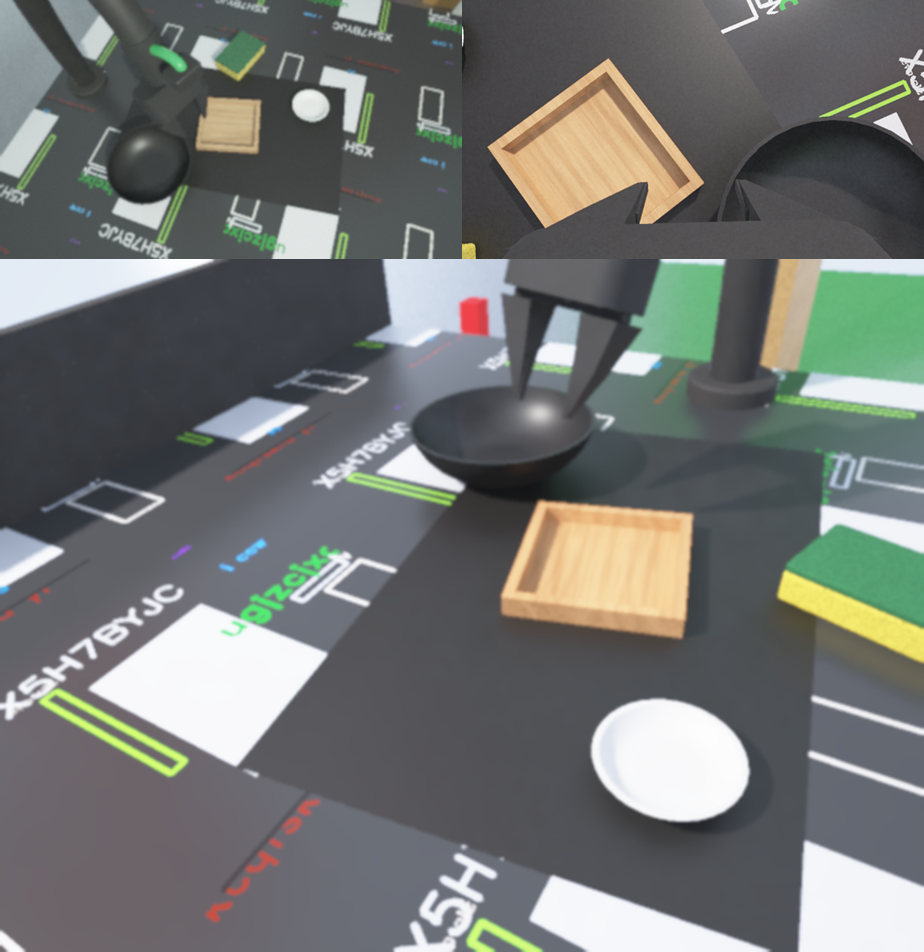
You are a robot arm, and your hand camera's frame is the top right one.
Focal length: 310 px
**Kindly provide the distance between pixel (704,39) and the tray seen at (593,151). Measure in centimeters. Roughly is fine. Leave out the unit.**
13

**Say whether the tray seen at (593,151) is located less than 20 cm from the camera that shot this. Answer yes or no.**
no

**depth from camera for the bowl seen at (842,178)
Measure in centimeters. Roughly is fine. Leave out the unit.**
25

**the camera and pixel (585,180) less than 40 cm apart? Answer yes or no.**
yes

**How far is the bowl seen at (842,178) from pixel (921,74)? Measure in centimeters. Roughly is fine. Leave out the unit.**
12

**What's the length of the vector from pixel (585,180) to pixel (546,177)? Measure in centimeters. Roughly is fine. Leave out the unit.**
3

